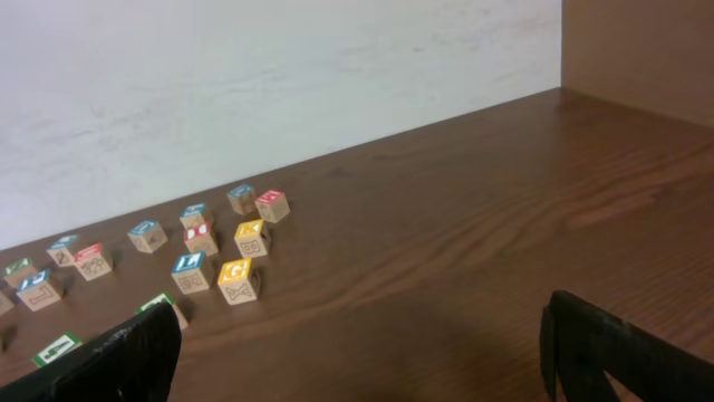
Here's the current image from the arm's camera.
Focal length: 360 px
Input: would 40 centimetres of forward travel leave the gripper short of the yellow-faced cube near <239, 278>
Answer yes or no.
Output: No.
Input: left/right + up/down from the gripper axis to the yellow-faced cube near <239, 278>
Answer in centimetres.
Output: The gripper should go 11.1 centimetres left and 14.2 centimetres down.
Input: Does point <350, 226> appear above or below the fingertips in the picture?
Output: In the picture, point <350, 226> is above the fingertips.
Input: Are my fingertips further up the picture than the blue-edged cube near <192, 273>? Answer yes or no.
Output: No.
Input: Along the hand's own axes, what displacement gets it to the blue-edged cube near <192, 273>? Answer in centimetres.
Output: Measured from the fingertips in the tool frame, the blue-edged cube near <192, 273> lies 17.0 centimetres left, 15.5 centimetres down and 23.8 centimetres forward.
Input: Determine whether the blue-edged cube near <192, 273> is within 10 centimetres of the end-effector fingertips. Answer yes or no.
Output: No.
